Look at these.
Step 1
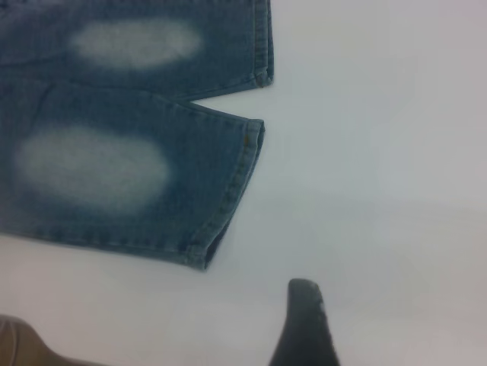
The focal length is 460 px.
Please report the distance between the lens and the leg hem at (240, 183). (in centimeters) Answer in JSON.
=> {"answer_cm": 49.4}
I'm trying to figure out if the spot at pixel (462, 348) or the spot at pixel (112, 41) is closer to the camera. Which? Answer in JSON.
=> {"answer": "spot at pixel (462, 348)"}
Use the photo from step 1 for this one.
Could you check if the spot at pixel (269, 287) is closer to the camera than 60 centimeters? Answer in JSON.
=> {"answer": true}
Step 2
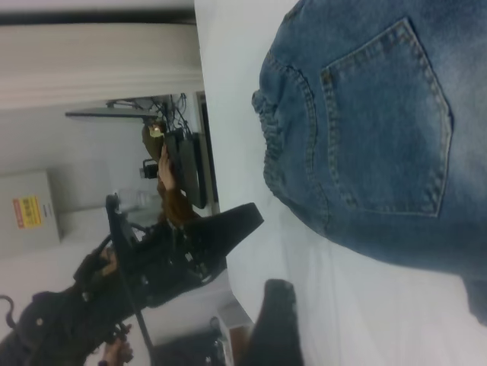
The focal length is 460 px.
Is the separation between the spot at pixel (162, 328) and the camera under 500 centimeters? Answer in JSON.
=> {"answer": true}
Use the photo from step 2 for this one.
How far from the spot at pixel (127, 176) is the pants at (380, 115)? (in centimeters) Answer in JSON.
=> {"answer_cm": 185.8}
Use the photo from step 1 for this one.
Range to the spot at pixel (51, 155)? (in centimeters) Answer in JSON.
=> {"answer_cm": 53.3}
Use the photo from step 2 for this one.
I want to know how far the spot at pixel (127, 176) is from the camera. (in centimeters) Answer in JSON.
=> {"answer_cm": 207.7}
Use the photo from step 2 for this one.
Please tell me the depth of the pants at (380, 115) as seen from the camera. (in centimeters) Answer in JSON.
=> {"answer_cm": 31.8}
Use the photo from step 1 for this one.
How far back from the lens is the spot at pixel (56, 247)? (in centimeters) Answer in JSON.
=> {"answer_cm": 47.0}
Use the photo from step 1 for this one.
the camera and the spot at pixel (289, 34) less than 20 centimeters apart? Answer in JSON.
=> {"answer": false}
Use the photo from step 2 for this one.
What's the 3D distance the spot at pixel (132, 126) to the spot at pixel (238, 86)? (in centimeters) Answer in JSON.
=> {"answer_cm": 141.8}
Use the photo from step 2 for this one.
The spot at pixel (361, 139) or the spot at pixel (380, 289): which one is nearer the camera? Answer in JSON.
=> {"answer": "spot at pixel (361, 139)"}
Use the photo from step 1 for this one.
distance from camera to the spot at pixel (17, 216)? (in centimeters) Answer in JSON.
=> {"answer_cm": 48.7}
